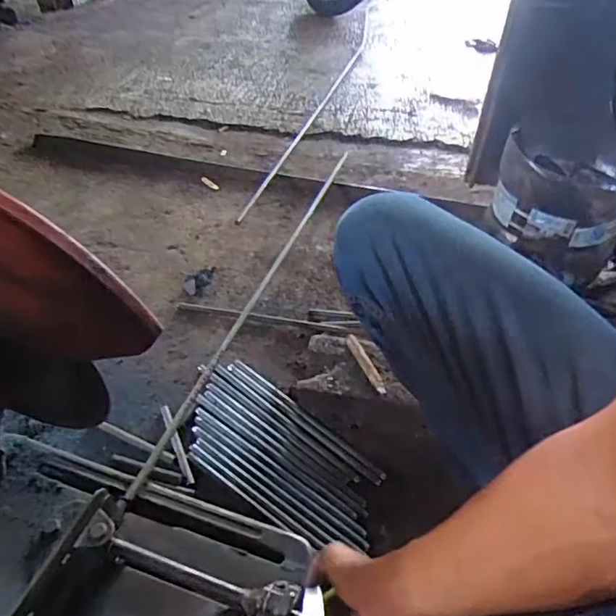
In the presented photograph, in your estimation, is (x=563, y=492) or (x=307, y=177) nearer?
(x=563, y=492)

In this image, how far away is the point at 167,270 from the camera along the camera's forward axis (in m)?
1.05

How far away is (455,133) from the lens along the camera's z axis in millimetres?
1589

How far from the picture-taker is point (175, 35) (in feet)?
8.25

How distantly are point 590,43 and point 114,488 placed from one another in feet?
3.25

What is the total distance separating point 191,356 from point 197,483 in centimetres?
24.6

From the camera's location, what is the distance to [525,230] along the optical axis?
0.91 meters

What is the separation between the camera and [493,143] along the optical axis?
1064 mm

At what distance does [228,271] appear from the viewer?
3.465 ft

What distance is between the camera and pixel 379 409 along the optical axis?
0.79 meters

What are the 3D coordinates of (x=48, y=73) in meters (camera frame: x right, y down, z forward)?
(-0.974, -0.882, 1.924)

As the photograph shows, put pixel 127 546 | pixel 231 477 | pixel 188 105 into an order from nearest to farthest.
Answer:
pixel 127 546
pixel 231 477
pixel 188 105

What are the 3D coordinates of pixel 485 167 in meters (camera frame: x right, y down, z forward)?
(0.392, -0.311, 1.128)

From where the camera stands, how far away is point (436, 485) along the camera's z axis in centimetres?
71.1

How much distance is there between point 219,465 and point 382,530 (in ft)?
0.79

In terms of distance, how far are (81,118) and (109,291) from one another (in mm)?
1517

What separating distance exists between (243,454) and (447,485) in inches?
11.52

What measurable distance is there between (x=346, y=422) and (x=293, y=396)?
9.5cm

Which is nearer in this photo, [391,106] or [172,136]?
[172,136]

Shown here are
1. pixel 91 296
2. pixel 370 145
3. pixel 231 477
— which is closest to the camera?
pixel 91 296

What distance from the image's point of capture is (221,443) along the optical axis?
0.76 metres

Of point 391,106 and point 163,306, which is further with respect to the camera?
point 391,106

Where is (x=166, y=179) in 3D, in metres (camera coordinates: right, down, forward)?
(-0.367, -0.333, 1.326)
